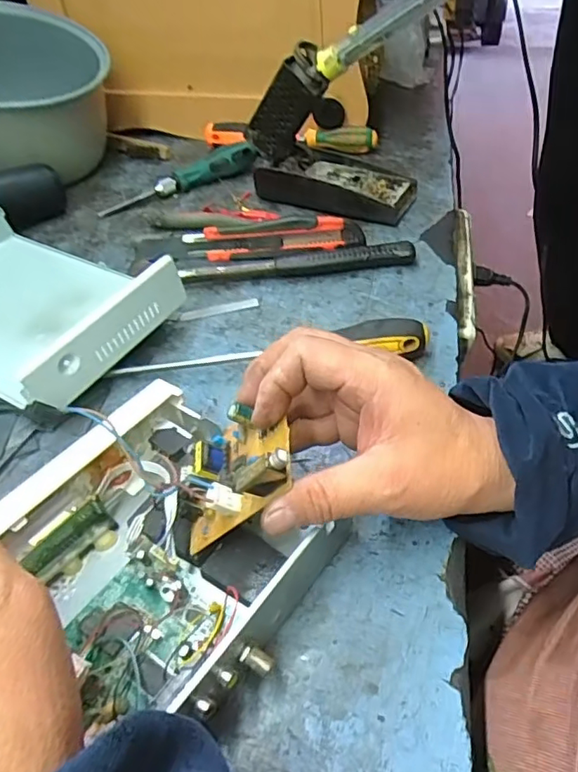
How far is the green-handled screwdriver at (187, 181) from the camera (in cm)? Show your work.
Opposite edges: (99, 213), (254, 163)
Real span across the line of sight ~ 17.7 cm
Apparent span = sqrt((254 - 99)**2 + (213 - 163)**2) = 163 px
Focal length ~ 560 px
Distance from the camera = focal length * real span / apparent span = 560 * 17.7 / 163 = 60.8 cm
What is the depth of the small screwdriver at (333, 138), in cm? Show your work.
Opposite edges: (297, 140), (378, 140)
Real span across the line of sight ~ 10.0 cm
Apparent span = 378 - 297 = 81 px
Distance from the camera = focal length * real span / apparent span = 560 * 10.0 / 81 = 69.1 cm
